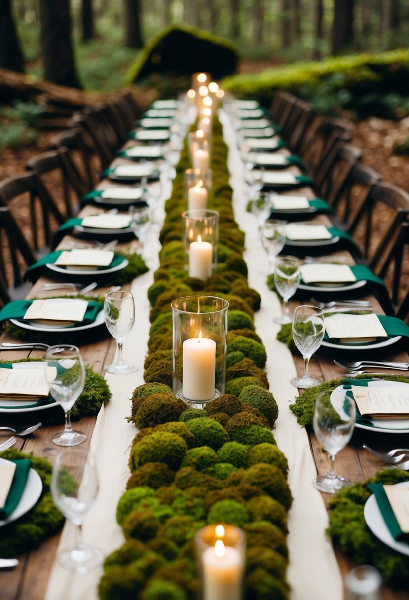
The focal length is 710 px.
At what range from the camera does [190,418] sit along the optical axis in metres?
1.58

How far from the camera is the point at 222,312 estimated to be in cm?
172

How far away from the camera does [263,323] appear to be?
2.43 m

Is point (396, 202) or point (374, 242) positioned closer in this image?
point (396, 202)

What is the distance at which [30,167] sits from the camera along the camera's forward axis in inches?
163

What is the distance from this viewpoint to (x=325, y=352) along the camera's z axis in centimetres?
217

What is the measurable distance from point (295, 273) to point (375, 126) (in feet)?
31.5

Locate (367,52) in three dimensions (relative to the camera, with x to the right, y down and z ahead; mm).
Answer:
(5165, -7841, 22438)

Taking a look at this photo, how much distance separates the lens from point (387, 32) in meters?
24.5

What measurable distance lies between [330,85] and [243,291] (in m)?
9.77

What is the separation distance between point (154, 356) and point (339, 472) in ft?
2.00

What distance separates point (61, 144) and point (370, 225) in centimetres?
232

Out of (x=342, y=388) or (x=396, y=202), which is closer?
(x=342, y=388)

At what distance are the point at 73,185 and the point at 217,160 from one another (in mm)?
1120

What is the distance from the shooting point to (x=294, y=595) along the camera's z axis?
1.21m

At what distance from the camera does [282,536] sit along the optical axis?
1.21 m

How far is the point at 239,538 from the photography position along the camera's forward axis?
3.05ft

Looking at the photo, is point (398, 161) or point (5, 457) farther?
point (398, 161)

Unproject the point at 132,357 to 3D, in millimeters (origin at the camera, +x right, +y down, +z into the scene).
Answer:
(-217, 176, 2154)

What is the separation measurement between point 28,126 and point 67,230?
690cm

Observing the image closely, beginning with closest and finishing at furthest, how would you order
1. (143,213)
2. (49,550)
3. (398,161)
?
(49,550)
(143,213)
(398,161)

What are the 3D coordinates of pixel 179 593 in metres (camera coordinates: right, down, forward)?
(-0.03, 0.40, 0.97)

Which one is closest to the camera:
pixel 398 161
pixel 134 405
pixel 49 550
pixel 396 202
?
pixel 49 550
